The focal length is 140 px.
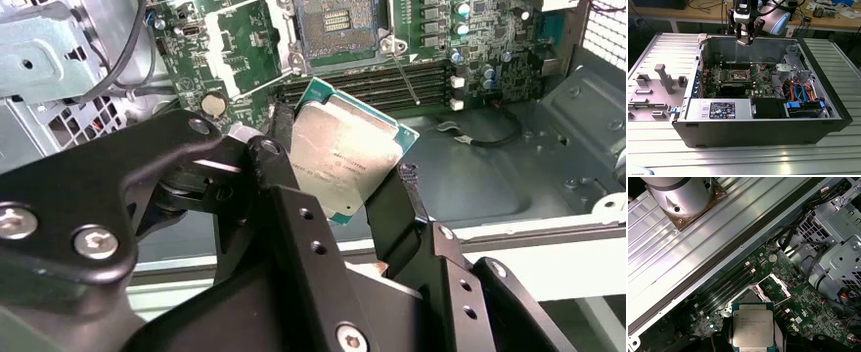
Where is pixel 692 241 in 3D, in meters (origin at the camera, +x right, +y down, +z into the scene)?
(-0.136, -0.066, 0.372)

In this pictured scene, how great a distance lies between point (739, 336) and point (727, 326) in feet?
0.082

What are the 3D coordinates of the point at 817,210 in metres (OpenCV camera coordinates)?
(0.135, -0.103, 0.265)

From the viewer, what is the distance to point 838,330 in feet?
1.049

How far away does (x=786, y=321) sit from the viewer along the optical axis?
318 millimetres

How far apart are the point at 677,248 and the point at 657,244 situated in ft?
0.183

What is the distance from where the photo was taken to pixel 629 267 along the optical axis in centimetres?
36.8

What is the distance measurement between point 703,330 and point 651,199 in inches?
14.57

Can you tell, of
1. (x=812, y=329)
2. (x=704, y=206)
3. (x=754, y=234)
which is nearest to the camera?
(x=754, y=234)

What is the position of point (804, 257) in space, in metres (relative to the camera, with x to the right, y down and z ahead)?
(0.146, -0.022, 0.352)

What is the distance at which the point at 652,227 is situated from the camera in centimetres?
37.9

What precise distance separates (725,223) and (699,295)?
19.2 centimetres

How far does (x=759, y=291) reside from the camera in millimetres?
323

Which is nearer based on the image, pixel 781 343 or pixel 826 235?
pixel 781 343

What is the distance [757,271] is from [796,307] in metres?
0.123

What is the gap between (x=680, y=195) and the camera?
303 millimetres

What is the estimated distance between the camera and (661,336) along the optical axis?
24.1 cm

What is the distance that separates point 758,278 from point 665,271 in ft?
0.780

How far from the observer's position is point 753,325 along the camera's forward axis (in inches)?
5.79

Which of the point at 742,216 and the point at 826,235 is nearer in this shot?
the point at 826,235

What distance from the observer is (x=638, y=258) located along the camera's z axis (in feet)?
1.215

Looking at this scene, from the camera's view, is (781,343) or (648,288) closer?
(781,343)

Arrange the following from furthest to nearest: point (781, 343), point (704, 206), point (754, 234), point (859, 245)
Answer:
point (704, 206) > point (859, 245) > point (754, 234) > point (781, 343)
